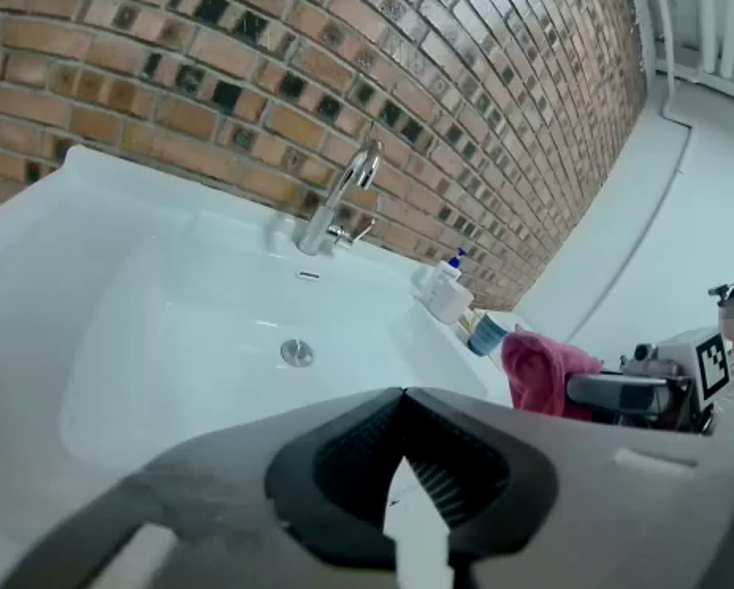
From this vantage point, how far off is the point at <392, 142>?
The camera sees the point at <392, 142> at a depth of 45.7 cm.
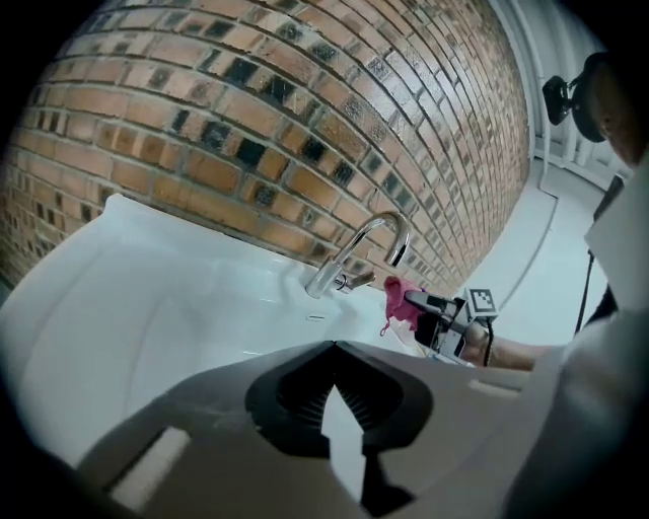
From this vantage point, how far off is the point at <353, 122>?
The camera sees the point at <353, 122> at a depth of 23.9 cm.
